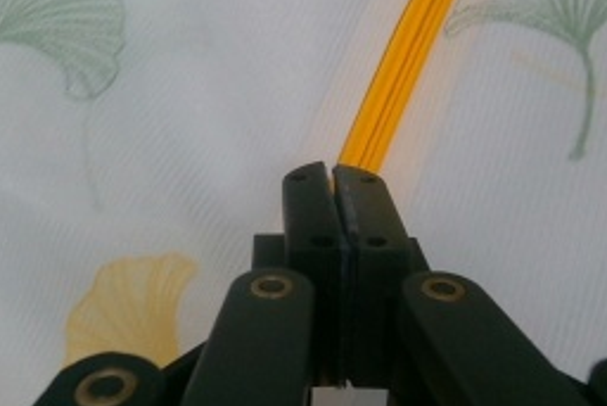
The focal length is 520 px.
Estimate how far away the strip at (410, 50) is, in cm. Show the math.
Physical size ≈ 1.0 cm
Edges: (390, 42), (427, 58)
Size in pixels = √((427 - 390)² + (58 - 42)²) = 40 px
Depth = focal length · physical size / size in pixels = 520 · 1.0 / 40 = 13.0 cm
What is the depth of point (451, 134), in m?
0.127
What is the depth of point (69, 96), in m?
0.125
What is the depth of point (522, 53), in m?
0.132
